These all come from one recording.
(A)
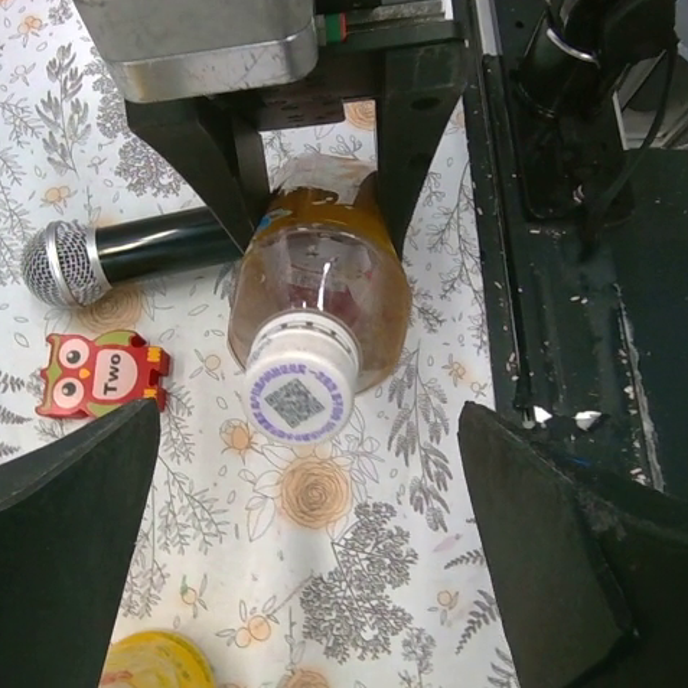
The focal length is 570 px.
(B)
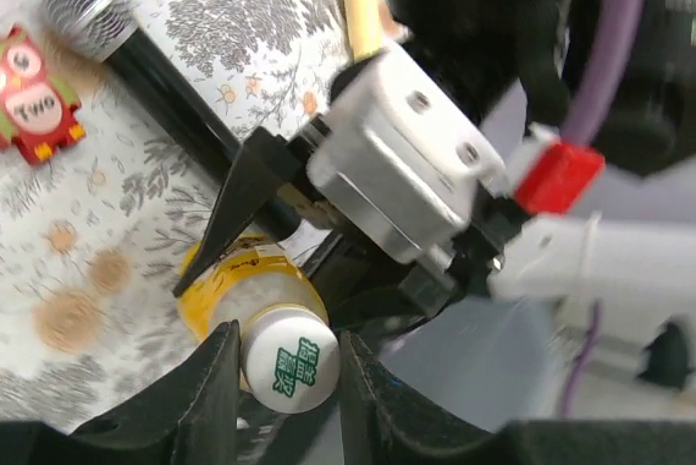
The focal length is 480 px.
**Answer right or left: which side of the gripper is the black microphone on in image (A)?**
left

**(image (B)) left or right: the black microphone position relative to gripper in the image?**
left

